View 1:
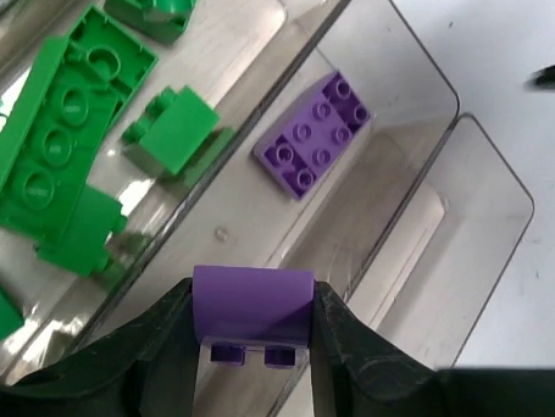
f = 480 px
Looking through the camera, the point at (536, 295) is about 364 millimetres away.
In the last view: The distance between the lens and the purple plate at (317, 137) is 241 millimetres.
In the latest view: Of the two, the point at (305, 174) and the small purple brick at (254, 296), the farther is the point at (305, 174).
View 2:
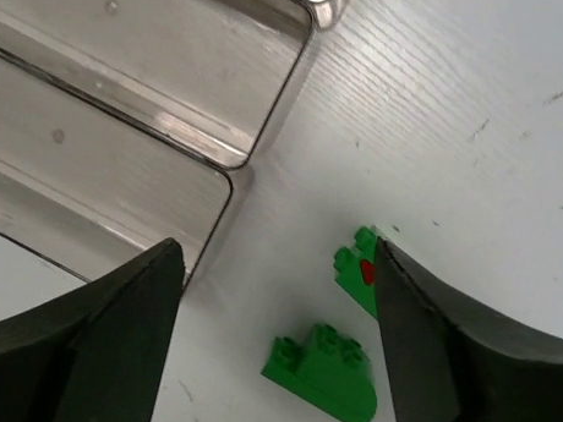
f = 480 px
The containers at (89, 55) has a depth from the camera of 269 millimetres.
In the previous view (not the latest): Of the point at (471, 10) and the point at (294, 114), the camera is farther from the point at (471, 10).
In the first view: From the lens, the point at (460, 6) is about 318 millimetres away.
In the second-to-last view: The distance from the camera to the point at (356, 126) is 252 millimetres.
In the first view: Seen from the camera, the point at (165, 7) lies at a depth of 183 millimetres.
